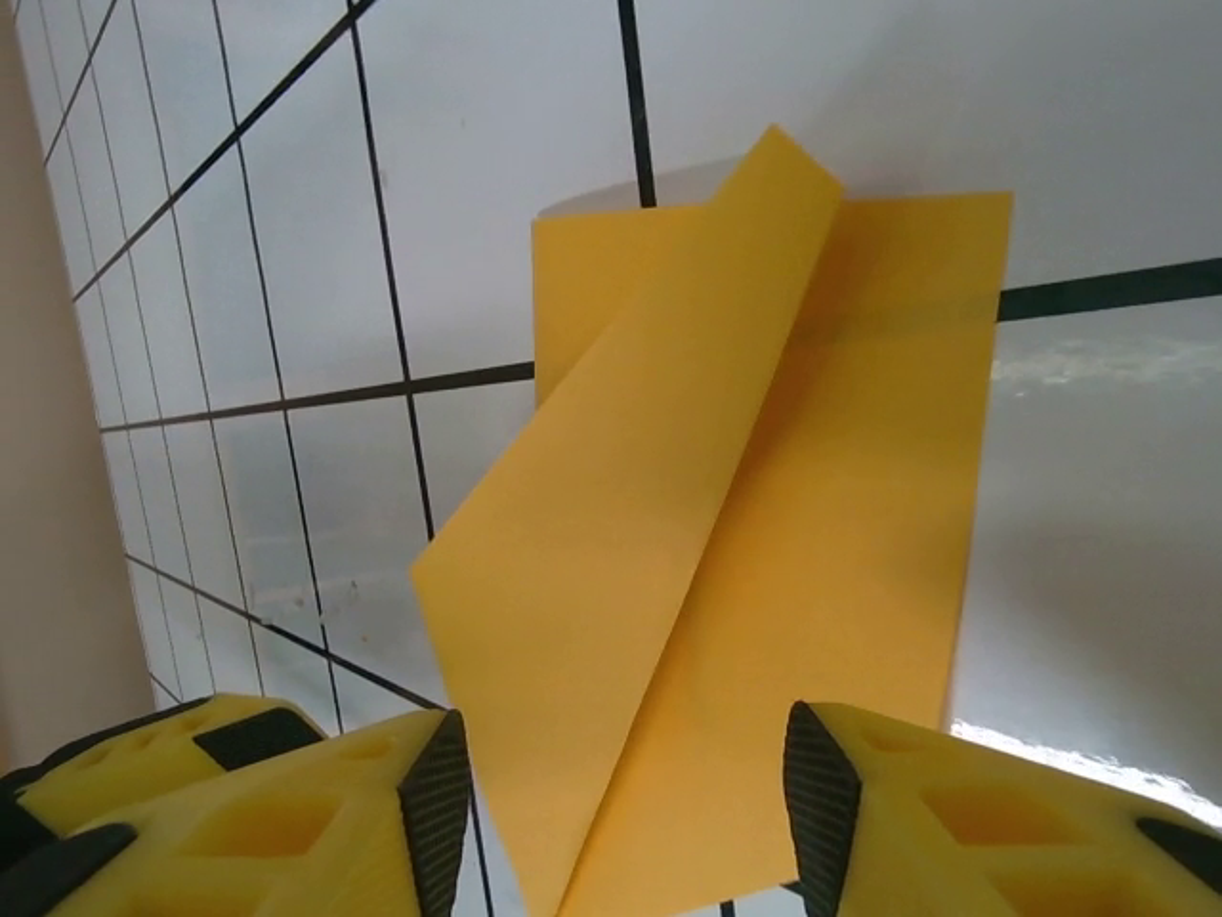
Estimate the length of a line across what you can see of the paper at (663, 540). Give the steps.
Physical size ≈ 8.4 cm
Edges: (459, 514), (962, 578)
Size in pixels = √((962 - 459)² + (578 - 514)²) = 507 px
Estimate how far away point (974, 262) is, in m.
0.10
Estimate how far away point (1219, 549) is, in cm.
8.4
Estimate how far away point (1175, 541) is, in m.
0.09
